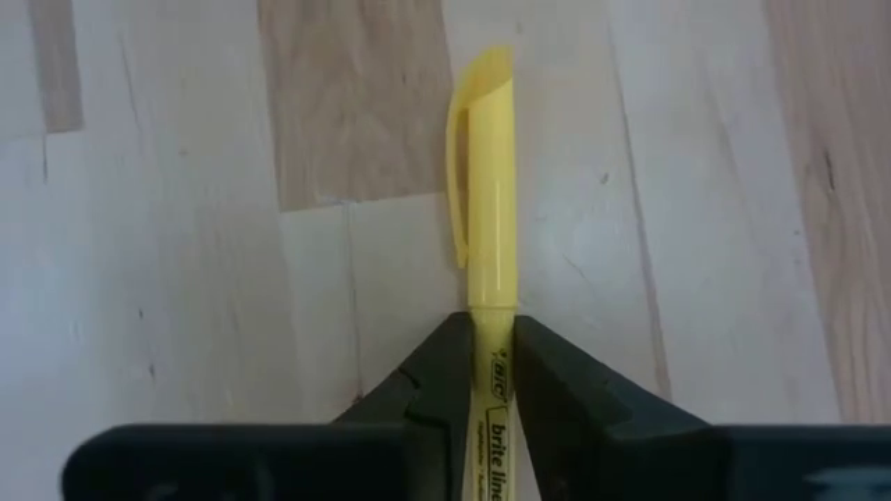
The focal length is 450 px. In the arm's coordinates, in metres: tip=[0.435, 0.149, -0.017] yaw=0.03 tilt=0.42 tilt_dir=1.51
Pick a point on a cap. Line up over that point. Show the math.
Cap: pixel (486, 181)
Going straight down, the gripper lands at: (491, 330)
Gap right in the image ≈ -0.003 m
Gap up in the image ≈ 0.033 m
Image right, in the arm's axes = (cos(yaw), sin(yaw)) = (cos(0.03), sin(0.03)) = (1.000, 0.030)
Image up, in the arm's axes = (-sin(yaw), cos(yaw)) = (-0.030, 1.000)
Move = gap right × image right + gap up × image up = -0.003 × (1.000, 0.030) + 0.033 × (-0.030, 1.000) = (-0.004, 0.033) m
Target = tip + move = (0.435, 0.149) + (-0.004, 0.033) = (0.431, 0.182) m
Length of the move = √((-0.004)² + 0.033²) = 0.033 m
Already lined up (within 0.02 m)? 0.033 ≥ 0.02, so no
